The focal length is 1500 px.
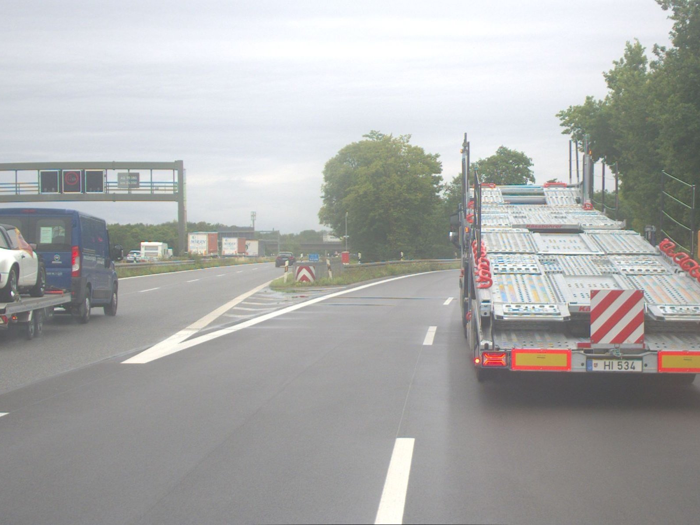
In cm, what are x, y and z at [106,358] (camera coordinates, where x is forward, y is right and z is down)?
(2063, -334, 132)

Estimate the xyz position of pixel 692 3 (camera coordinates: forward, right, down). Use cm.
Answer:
(5721, 1314, -986)

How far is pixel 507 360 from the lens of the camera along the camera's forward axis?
13.6 m

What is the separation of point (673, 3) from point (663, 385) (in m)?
46.2

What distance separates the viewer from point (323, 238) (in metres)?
72.5

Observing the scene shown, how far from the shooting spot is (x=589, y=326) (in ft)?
52.1

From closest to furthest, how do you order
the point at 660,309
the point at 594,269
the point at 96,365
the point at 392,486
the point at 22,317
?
the point at 392,486
the point at 660,309
the point at 594,269
the point at 96,365
the point at 22,317

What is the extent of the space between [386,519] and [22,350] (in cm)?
1421

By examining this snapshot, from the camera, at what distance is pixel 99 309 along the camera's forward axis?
32235 mm

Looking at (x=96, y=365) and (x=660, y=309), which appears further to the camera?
(x=96, y=365)

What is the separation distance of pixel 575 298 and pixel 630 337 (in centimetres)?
207

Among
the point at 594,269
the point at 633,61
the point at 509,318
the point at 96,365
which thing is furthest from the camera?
the point at 633,61

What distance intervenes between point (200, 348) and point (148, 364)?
130 inches

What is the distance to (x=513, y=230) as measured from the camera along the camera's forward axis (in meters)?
22.3

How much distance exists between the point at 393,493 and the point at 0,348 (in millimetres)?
13766

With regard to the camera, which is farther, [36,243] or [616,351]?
[36,243]

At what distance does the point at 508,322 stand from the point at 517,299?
4.41 ft

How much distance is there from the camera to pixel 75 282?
91.0 ft

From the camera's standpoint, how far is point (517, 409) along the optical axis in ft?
43.9

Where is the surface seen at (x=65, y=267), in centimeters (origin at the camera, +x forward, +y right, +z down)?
(2784, -526, 9)

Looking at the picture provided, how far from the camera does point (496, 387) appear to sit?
1343 centimetres

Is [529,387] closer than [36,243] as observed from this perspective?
Yes

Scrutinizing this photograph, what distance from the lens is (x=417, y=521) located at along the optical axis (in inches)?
337
